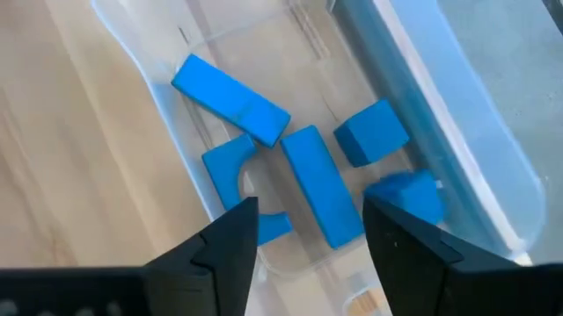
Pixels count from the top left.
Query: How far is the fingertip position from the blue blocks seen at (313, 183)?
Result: About 7.0 cm
